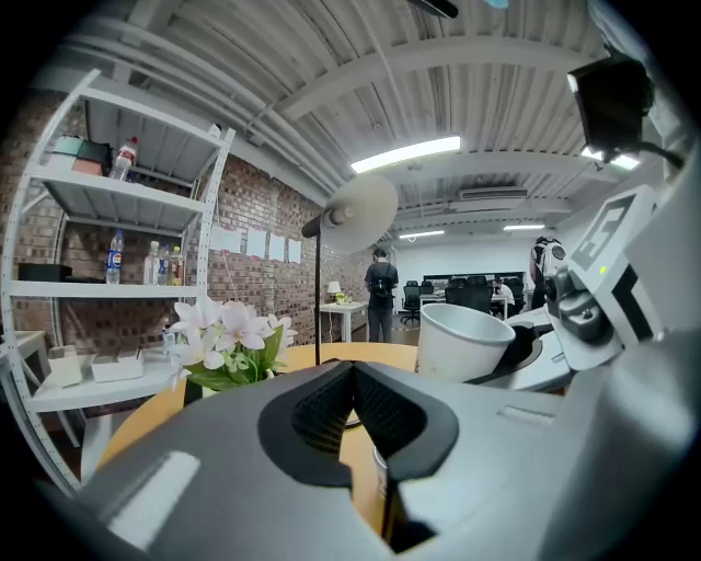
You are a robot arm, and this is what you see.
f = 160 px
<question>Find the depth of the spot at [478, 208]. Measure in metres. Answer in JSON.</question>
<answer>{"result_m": 2.73}</answer>
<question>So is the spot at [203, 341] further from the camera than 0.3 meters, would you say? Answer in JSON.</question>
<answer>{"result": false}</answer>
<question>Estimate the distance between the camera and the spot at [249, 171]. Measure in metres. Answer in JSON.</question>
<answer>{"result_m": 1.39}</answer>
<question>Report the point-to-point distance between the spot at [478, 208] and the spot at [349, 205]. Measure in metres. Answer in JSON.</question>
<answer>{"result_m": 3.86}</answer>
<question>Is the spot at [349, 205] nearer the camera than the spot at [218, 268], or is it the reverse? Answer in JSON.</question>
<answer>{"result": "spot at [349, 205]"}</answer>
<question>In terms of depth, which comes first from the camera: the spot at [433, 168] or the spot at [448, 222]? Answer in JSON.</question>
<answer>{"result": "spot at [433, 168]"}</answer>
